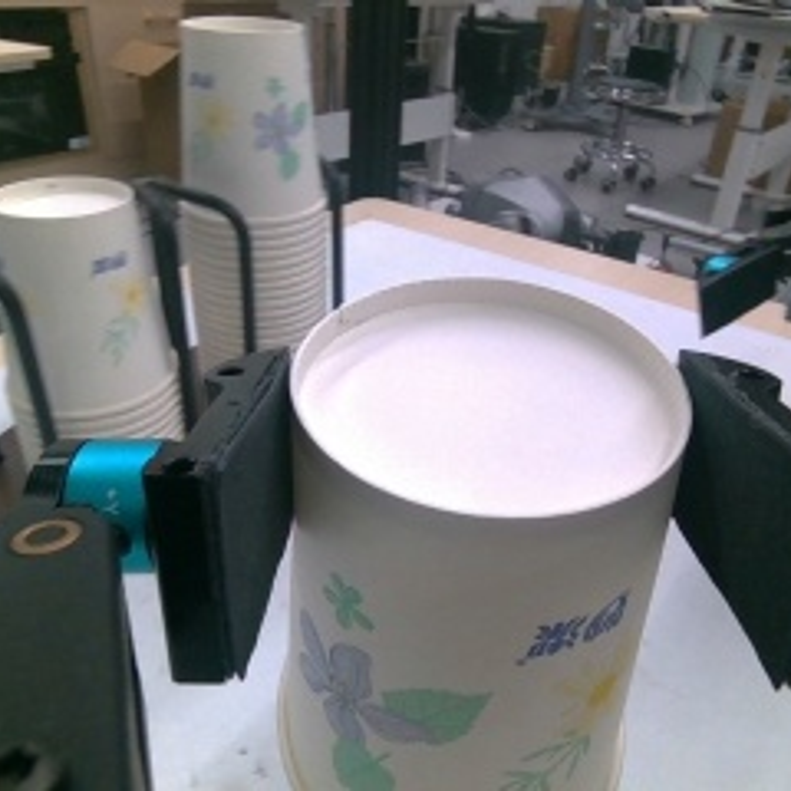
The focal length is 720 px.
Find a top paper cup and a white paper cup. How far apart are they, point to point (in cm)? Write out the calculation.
Top paper cup: at (245, 70), depth ≈ 30.3 cm
White paper cup: at (67, 229), depth ≈ 26.2 cm
Difference in the image plane ≈ 9.5 cm
Depth difference = 30.3 - 26.2 = 4.1 cm
Distance = √(difference in the image plane² + depth difference²) = √(9.5² + 4.1²) = 10.3 cm
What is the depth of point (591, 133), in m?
3.768
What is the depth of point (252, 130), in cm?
31.3
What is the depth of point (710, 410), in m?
0.094
